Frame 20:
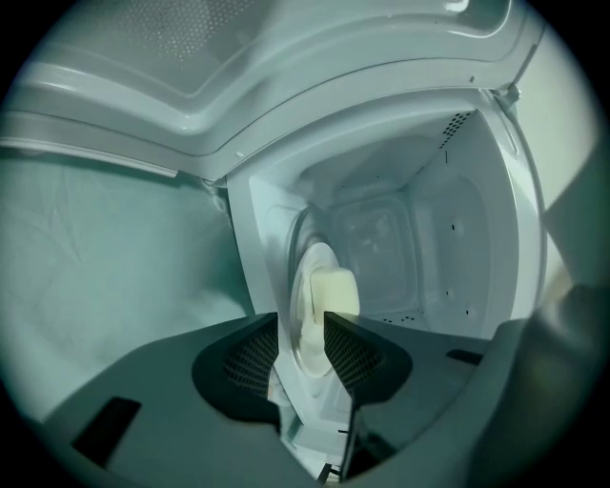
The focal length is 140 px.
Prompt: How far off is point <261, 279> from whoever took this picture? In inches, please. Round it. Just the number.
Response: 5

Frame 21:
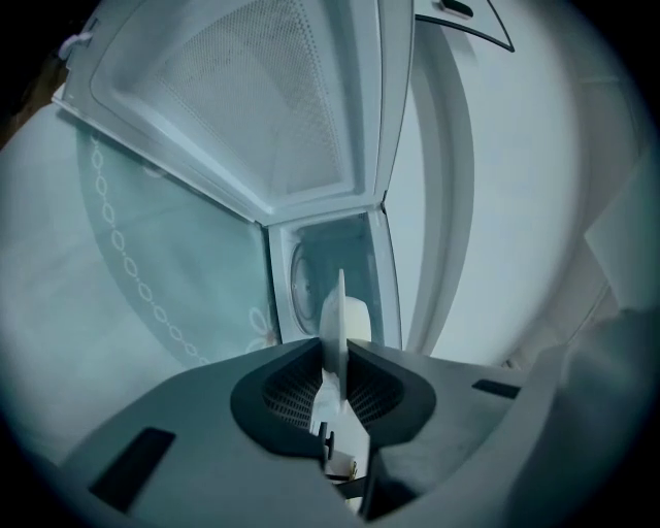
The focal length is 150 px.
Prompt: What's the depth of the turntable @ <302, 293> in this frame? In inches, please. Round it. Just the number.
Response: 15

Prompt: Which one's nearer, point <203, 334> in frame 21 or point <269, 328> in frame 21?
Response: point <203, 334> in frame 21

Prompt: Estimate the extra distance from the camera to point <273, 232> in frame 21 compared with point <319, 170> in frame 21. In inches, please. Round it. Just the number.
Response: 5

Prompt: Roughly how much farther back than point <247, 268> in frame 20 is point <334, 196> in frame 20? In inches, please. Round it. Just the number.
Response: 7

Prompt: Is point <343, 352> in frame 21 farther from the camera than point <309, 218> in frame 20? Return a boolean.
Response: false

